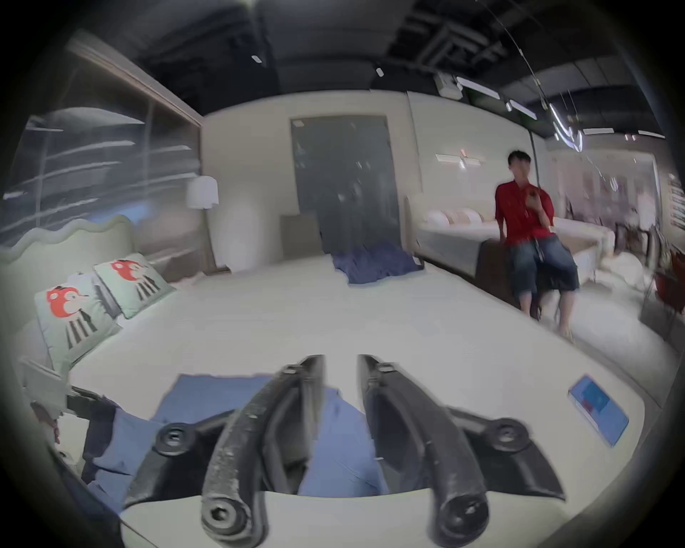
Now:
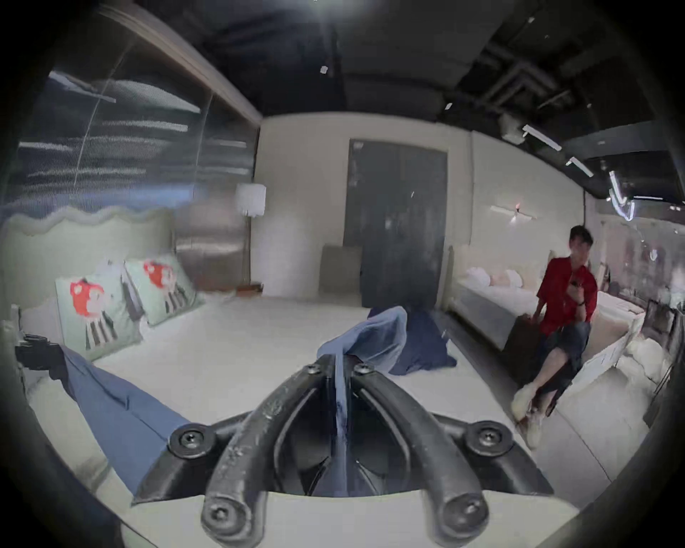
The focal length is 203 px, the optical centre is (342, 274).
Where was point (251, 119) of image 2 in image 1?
[192, 120]
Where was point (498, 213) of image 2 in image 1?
[445, 162]
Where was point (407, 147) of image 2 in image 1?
[346, 115]
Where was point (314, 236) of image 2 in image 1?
[271, 217]
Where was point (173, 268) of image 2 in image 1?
[140, 263]
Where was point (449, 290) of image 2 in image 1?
[411, 237]
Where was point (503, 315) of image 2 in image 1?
[468, 245]
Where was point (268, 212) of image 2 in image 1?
[221, 202]
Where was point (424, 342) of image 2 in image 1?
[386, 259]
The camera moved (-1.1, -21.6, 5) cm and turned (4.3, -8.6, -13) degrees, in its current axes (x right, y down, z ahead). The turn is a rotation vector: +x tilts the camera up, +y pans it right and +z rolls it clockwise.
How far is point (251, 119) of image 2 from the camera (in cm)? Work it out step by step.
In image 1: (192, 120)
Lens distortion: too large to triangulate
Depth by eye ≈ 217.0 cm
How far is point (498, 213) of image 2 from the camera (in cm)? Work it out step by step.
In image 1: (445, 162)
Lens distortion: too large to triangulate
Depth by eye ≈ 248.0 cm
